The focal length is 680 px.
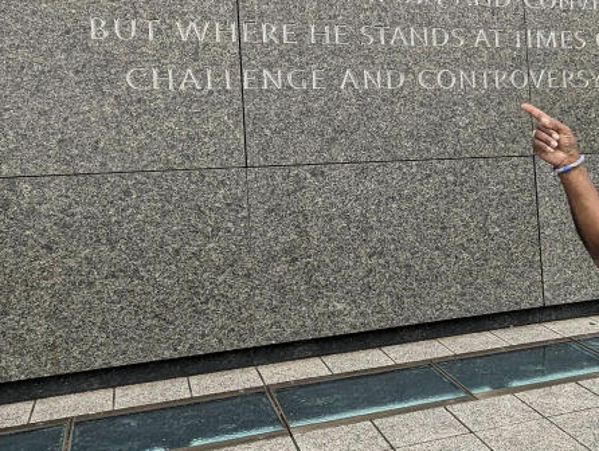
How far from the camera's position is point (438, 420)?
3.03 m

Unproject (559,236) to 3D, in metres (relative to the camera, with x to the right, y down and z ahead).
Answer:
(1.78, 0.08, 4.45)

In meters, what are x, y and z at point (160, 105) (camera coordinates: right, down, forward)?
(-0.75, -0.68, 3.92)

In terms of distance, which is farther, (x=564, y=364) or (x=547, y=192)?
(x=547, y=192)

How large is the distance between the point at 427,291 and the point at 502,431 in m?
1.52

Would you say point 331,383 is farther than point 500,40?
No

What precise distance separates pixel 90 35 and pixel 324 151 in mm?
1426

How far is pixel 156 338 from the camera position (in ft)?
13.0

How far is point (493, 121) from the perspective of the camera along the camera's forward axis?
14.2 ft

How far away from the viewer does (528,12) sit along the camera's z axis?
436 centimetres

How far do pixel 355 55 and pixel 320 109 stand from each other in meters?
0.41

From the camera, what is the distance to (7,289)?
3.83 meters

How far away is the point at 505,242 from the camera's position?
4.39 meters

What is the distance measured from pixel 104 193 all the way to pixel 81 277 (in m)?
0.46

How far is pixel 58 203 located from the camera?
385 centimetres

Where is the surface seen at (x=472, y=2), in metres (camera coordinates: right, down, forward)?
(1.14, -1.48, 4.29)

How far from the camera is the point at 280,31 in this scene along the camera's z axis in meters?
4.06

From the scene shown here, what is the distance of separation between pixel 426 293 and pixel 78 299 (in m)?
2.00

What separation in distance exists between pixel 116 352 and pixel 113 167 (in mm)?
1002

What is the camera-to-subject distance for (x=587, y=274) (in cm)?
449
